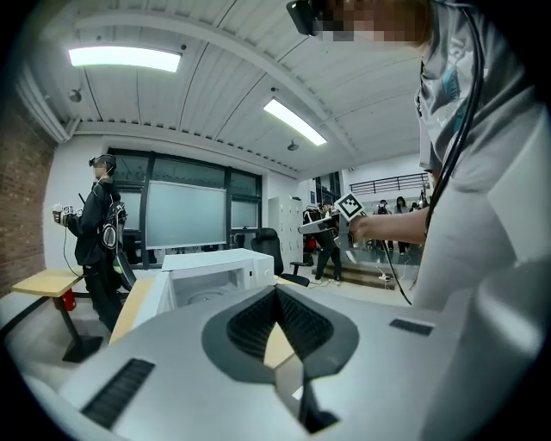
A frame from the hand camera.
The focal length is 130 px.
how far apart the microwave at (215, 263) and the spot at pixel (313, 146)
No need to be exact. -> 3.0 metres.
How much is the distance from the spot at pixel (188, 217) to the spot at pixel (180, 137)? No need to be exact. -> 1.5 metres.
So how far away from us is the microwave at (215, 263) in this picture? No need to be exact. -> 0.5 metres.
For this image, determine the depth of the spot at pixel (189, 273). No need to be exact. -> 0.4 metres.
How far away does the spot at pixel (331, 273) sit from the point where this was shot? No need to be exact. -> 2.7 metres.
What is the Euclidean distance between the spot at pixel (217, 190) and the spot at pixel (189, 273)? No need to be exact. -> 2.7 metres.
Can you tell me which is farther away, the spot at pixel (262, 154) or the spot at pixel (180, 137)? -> The spot at pixel (262, 154).
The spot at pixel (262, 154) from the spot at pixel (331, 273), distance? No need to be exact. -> 3.2 metres.
